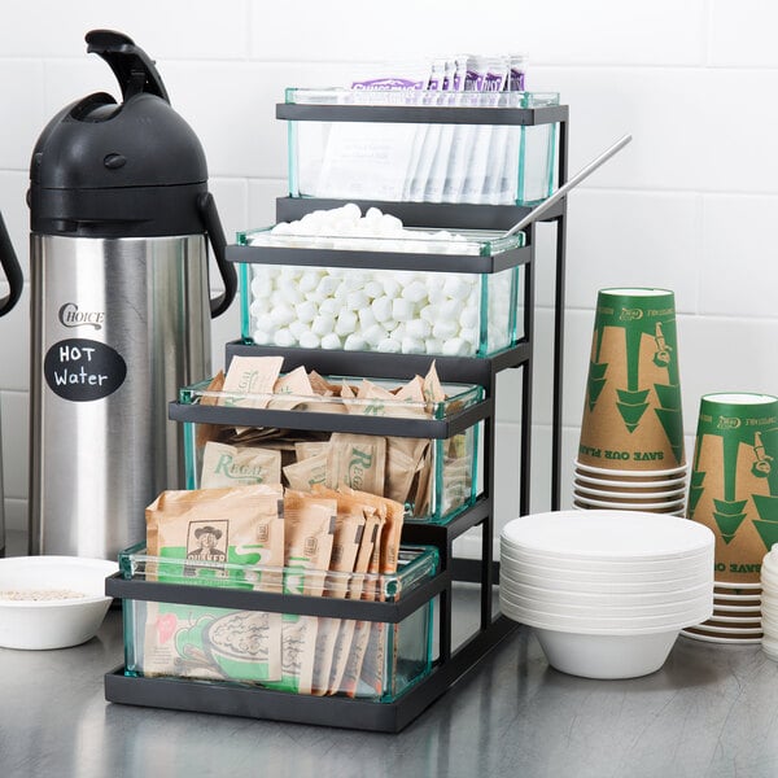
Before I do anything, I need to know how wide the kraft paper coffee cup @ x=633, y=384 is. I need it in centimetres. 7.5 centimetres.
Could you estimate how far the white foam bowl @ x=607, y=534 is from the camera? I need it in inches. 71.7 inches.
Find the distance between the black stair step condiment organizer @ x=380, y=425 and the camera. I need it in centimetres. 173.9 centimetres.
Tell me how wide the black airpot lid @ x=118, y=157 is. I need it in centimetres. 15.2 centimetres.
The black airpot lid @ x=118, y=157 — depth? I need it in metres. 1.912 metres.
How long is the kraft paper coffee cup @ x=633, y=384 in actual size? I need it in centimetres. 14.5 centimetres.
